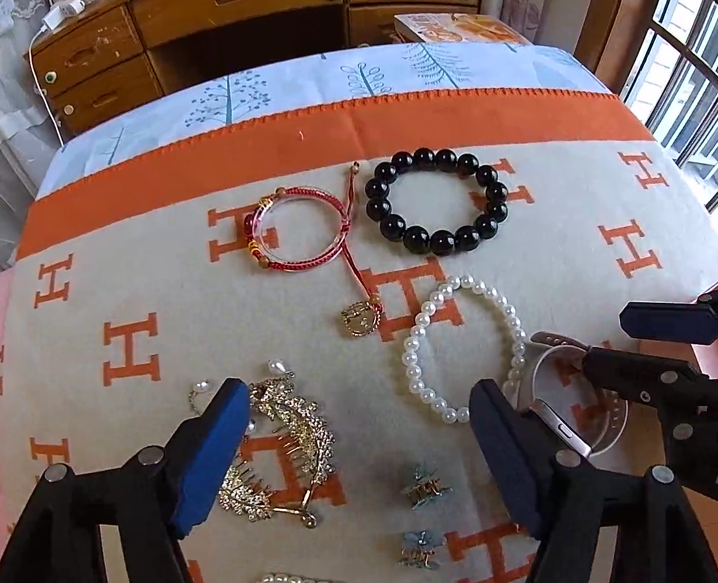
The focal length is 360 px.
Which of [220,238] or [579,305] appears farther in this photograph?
[220,238]

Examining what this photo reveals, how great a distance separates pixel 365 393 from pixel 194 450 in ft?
0.36

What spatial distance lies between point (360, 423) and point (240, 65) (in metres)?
0.97

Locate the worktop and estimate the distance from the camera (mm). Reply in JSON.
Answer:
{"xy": [649, 222], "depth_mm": 216}

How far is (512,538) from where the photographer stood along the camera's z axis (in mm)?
138

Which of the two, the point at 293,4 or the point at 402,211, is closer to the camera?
the point at 402,211

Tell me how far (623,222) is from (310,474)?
273 mm

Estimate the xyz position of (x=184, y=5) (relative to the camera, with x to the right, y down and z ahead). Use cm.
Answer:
(-39.6, -65.5, 55.0)

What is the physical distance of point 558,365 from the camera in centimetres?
17.6

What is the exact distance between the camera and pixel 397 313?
19.4 cm

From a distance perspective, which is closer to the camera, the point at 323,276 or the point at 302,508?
the point at 302,508

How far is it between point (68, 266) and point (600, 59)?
95.9 centimetres

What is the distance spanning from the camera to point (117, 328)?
195 millimetres

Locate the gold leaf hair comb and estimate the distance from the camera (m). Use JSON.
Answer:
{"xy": [314, 441], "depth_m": 0.163}

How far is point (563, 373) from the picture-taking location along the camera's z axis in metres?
0.17

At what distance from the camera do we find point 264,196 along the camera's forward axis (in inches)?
9.16

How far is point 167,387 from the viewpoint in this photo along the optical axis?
179 millimetres

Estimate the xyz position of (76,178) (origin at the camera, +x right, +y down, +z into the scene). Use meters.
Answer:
(-0.284, -0.114, 0.265)

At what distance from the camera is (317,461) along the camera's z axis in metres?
0.16

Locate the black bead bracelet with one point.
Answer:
(432,200)

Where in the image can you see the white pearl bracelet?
[459,345]

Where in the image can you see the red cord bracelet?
(298, 222)
